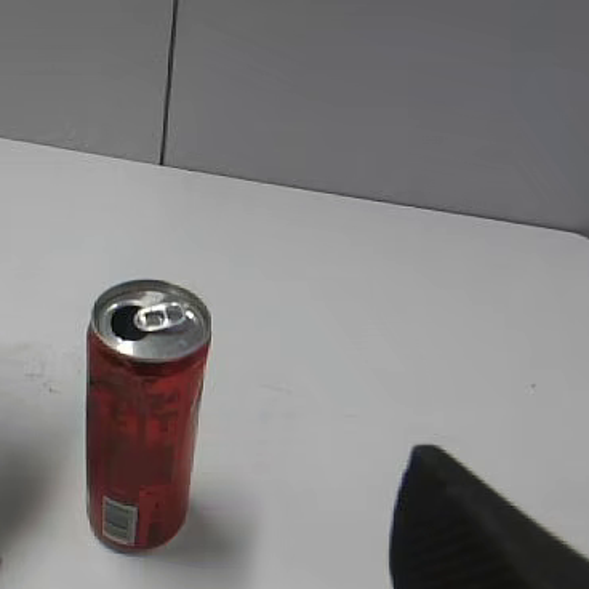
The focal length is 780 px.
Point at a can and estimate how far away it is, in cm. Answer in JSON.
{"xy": [148, 338], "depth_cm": 33.6}
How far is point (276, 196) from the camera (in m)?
0.733
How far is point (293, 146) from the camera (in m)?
0.717
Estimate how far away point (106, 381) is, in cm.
34.3
